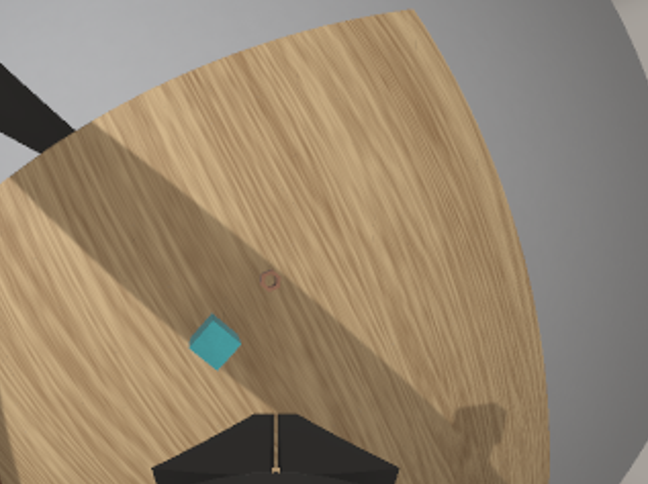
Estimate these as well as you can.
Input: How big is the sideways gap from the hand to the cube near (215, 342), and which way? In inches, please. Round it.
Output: left: 2
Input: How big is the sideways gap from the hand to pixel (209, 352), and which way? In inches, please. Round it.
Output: left: 2
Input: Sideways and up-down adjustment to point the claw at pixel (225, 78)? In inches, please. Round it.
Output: left: 2, then up: 7
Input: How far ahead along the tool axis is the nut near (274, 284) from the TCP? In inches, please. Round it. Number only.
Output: 7
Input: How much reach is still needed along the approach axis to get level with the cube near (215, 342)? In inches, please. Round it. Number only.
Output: 6
